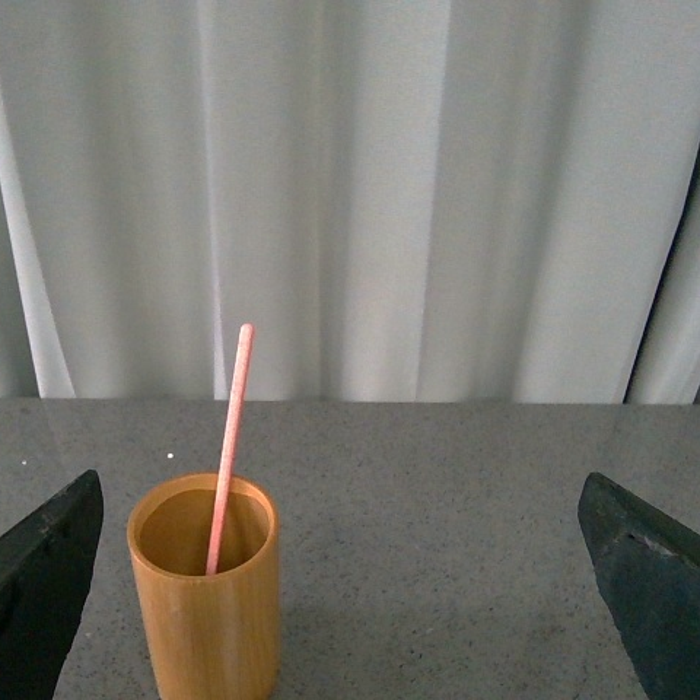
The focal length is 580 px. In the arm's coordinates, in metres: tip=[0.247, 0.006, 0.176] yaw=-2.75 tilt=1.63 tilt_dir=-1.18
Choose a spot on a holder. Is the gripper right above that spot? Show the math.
Holder: pixel (206, 591)
Going straight down, the gripper lands: below the image
Gap right in the image ≈ -0.050 m
Gap up in the image ≈ 0.120 m
Image right, in the arm's axes = (cos(yaw), sin(yaw)) = (cos(-2.75), sin(-2.75)) = (-0.924, -0.382)
Image up, in the arm's axes = (-sin(yaw), cos(yaw)) = (0.382, -0.924)
Move = gap right × image right + gap up × image up = -0.050 × (-0.924, -0.382) + 0.120 × (0.382, -0.924) = (0.092, -0.092) m
Goal = tip + move = (0.247, 0.006) + (0.092, -0.092) = (0.339, -0.086) m
Length of the move = √(0.092² + (-0.092)²) = 0.130 m
Lined up (within 0.02 m)? 0.130 ≥ 0.02, so no
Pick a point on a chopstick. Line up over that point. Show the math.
Chopstick: pixel (231, 439)
Going straight down, the gripper lands: below the image
Gap right in the image ≈ -0.041 m
Gap up in the image ≈ 0.199 m
Image right, in the arm's axes = (cos(yaw), sin(yaw)) = (cos(-2.75), sin(-2.75)) = (-0.924, -0.382)
Image up, in the arm's axes = (-sin(yaw), cos(yaw)) = (0.382, -0.924)
Move = gap right × image right + gap up × image up = -0.041 × (-0.924, -0.382) + 0.199 × (0.382, -0.924) = (0.114, -0.168) m
Goal = tip + move = (0.247, 0.006) + (0.114, -0.168) = (0.361, -0.162) m
Length of the move = √(0.114² + (-0.168)²) = 0.203 m
Lined up before the move (within 0.02 m)? 0.203 ≥ 0.02, so no
